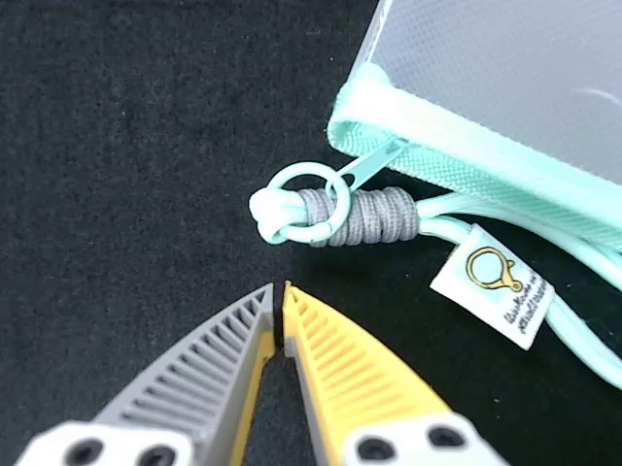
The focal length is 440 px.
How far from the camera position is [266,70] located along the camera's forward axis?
0.144m

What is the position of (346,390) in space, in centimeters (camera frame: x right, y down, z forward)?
(0.9, 3.2, 8.7)

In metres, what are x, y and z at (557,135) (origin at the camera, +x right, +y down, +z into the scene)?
(0.080, -0.029, 0.138)

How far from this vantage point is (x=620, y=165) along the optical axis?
0.446 ft

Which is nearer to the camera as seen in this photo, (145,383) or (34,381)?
(145,383)

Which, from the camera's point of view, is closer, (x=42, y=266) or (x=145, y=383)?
(x=145, y=383)

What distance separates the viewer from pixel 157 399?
0.278 ft

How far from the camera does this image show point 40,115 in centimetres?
14.7

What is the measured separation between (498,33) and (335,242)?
0.280 feet

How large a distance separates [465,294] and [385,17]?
9.0cm

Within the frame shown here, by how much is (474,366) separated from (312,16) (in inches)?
4.77

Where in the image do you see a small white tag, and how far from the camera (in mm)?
(495, 285), 123 mm

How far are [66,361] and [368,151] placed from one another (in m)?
0.114

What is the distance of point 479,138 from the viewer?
0.106 meters

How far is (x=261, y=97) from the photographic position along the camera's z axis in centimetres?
14.4

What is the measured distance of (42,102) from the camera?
5.81 inches

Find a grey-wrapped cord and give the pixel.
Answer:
[364, 216]

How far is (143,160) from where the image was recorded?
0.144 metres
